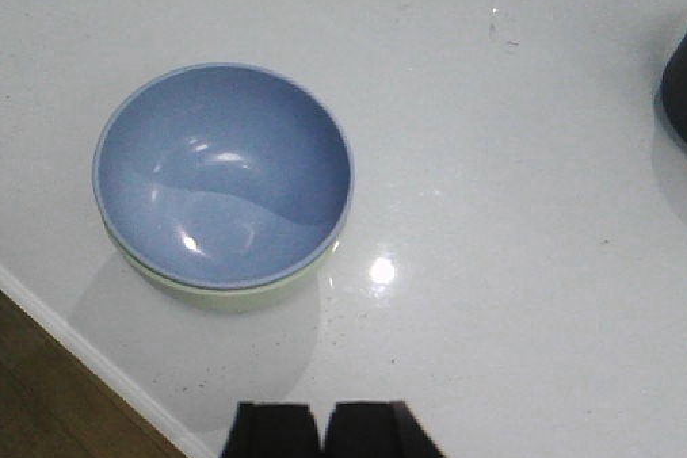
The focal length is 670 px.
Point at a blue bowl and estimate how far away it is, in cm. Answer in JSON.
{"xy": [222, 174], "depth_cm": 40.7}
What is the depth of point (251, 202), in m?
0.408
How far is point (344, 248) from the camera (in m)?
0.417
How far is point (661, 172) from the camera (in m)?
0.470
